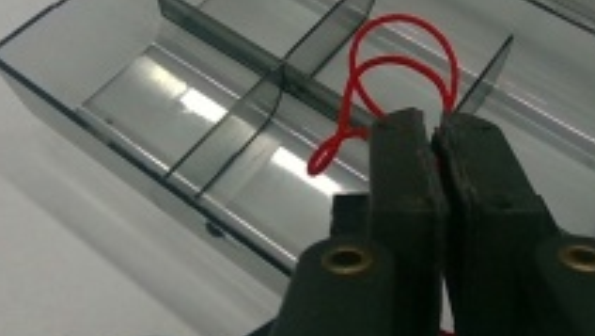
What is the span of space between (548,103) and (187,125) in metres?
0.135

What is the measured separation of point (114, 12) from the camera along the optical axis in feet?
0.732

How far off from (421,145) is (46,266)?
15.3 centimetres

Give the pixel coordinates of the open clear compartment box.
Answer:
(201, 91)

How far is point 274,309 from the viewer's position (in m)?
0.196

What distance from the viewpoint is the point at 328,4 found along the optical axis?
0.253m

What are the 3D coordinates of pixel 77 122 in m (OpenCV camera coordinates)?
(-0.060, -0.013, 0.179)

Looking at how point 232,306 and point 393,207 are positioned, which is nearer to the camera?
point 393,207

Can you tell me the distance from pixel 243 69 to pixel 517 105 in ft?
0.346

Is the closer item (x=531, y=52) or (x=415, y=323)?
(x=415, y=323)

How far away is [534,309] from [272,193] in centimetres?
14.9

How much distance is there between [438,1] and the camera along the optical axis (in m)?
0.234

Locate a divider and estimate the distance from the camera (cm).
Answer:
(322, 35), 22.3 cm

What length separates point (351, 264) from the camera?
0.075 m

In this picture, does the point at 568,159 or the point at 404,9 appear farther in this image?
the point at 404,9

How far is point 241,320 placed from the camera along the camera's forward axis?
0.195m

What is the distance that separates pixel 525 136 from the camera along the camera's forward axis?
0.218 m

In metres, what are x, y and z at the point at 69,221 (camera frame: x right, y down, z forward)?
(-0.074, 0.017, 0.215)

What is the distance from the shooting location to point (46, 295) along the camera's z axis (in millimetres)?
203

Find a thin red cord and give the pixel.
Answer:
(407,60)
